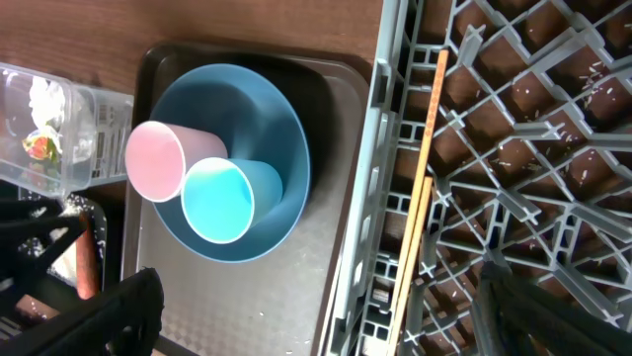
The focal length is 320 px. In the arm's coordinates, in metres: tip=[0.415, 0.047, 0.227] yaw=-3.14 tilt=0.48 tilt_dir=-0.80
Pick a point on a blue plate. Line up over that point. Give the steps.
Blue plate: pixel (220, 100)
Spot straight below the gripper: (393, 193)
Gap right in the picture ≈ -0.190 m
Gap up in the picture ≈ 0.093 m
Picture right, in the arm's axes = (cos(yaw), sin(yaw)) = (cos(-3.14), sin(-3.14)) = (-1.000, -0.002)
Picture up, in the arm's axes = (-sin(yaw), cos(yaw)) = (0.002, -1.000)
Move = gap right × picture right + gap up × picture up = -0.190 × (-1.000, -0.002) + 0.093 × (0.002, -1.000) = (0.190, -0.093) m
Goal = tip + move = (0.415, 0.047) + (0.190, -0.093) = (0.605, -0.046) m
Length of the move = √(0.190² + (-0.093)²) = 0.212 m
Lined up before the move (within 0.02 m)? 0.212 ≥ 0.02, so no
